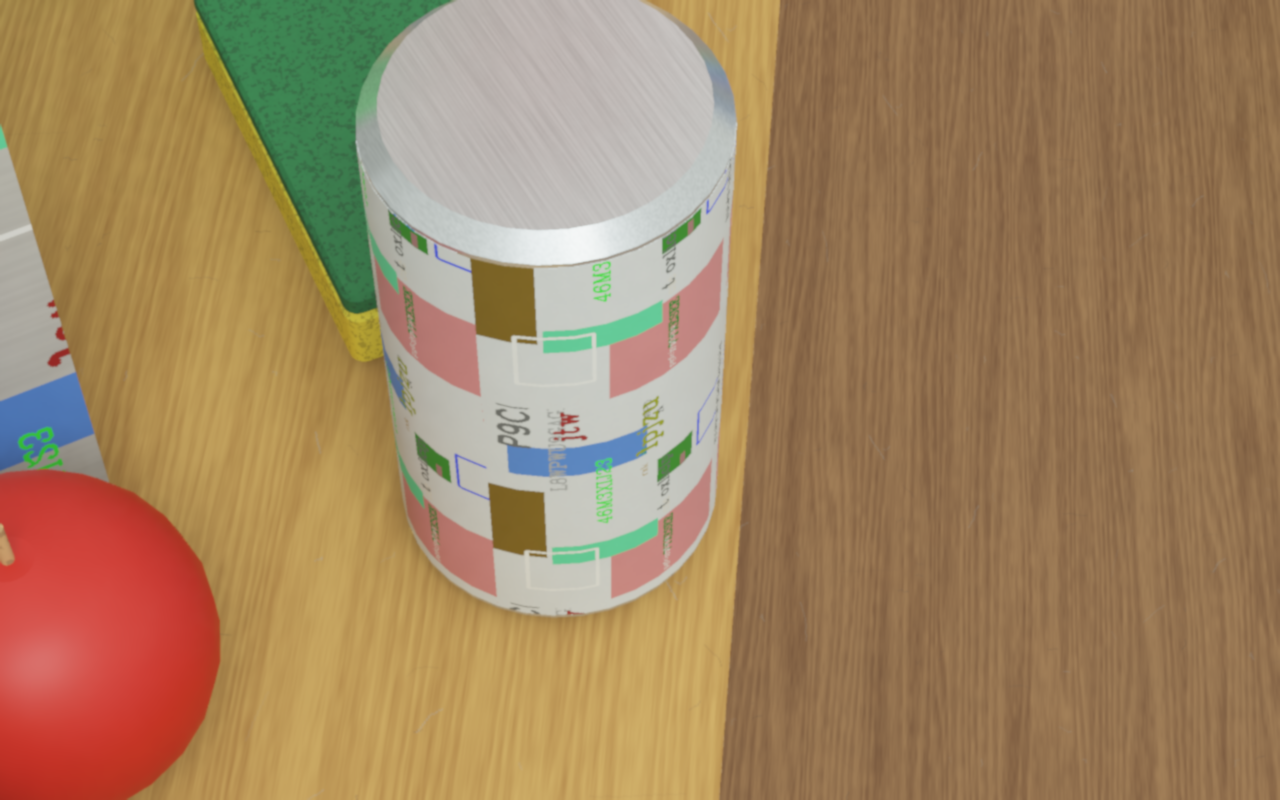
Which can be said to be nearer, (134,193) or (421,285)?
(421,285)

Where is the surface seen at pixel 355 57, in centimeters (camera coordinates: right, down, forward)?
(-6.5, -7.8, 56.3)

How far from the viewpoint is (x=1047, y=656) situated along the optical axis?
148.5 centimetres

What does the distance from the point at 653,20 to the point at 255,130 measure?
0.154 m

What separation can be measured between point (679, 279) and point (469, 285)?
0.037 metres

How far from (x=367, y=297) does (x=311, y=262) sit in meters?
0.030

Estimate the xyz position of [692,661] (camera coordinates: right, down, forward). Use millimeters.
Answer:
(11, 53, 499)

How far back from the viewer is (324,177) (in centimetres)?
54.2

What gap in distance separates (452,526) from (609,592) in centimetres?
3.5

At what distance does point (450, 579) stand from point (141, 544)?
0.075 m

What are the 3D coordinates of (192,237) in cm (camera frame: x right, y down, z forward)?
(-10.2, -3.7, 56.3)

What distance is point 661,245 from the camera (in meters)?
0.414

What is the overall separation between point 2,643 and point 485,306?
4.13 inches

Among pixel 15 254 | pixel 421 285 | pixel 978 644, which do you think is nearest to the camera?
pixel 421 285

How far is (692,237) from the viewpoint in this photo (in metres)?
0.420

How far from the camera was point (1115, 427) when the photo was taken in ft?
5.197

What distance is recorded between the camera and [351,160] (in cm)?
54.5

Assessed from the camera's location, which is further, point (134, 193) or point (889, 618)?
point (889, 618)

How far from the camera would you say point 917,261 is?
1663 millimetres

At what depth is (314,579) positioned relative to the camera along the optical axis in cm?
51.0

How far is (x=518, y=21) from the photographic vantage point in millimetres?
435

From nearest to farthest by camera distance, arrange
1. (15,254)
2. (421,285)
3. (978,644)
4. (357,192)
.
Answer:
(421,285), (15,254), (357,192), (978,644)
